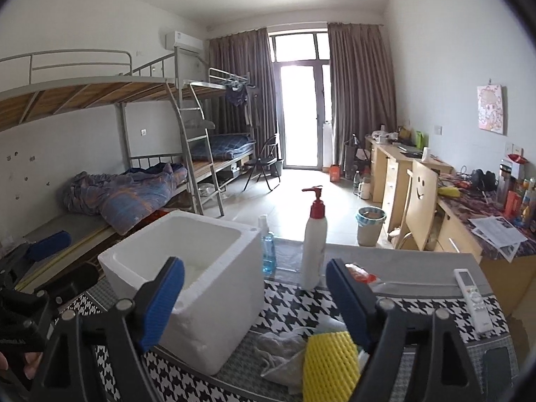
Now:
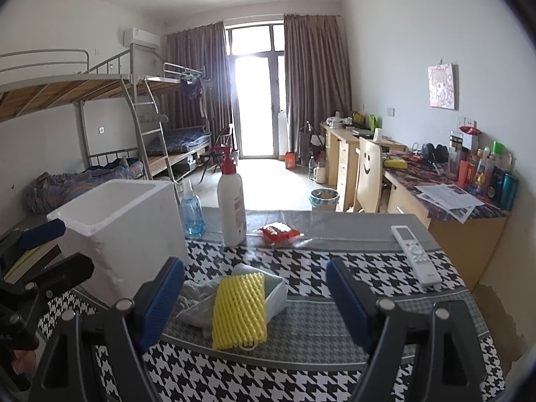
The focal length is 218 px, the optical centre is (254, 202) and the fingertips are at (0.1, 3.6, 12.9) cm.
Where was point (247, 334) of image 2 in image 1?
[344, 398]
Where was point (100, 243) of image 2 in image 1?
[188, 318]
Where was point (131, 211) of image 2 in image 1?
[222, 274]
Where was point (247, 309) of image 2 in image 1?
[343, 372]
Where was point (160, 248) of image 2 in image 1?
[243, 302]
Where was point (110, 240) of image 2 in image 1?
[198, 312]
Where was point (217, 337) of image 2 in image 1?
[310, 398]
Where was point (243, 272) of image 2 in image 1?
[331, 329]
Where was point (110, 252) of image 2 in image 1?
[198, 323]
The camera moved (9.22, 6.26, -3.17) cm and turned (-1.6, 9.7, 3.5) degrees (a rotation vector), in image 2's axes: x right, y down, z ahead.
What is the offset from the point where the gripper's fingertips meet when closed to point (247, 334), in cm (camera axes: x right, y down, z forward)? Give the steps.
Match in image 1: (344, 398)
Lens distortion: too large to triangulate
Depth ≈ 20.3 cm
Right of the camera ≈ -0.8 cm
Down from the camera ≈ 14.1 cm
From the fingertips = (right, down, depth) - fingertips = (-0.8, 14.1, 20.3) - (0.1, 3.6, 12.9) = (-0.9, 10.5, 7.4) cm
Between the fingers? no
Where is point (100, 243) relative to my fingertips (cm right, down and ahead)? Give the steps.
Match in image 1: (188, 318)
Lens distortion: too large to triangulate
Depth ≈ 20.0 cm
Right of the camera ≈ -17.8 cm
Down from the camera ≈ 4.7 cm
From the fingertips = (right, down, depth) - fingertips = (-17.8, 4.7, 20.0) - (0.1, 3.6, 12.9) = (-17.9, 1.1, 7.1) cm
Between the fingers? no
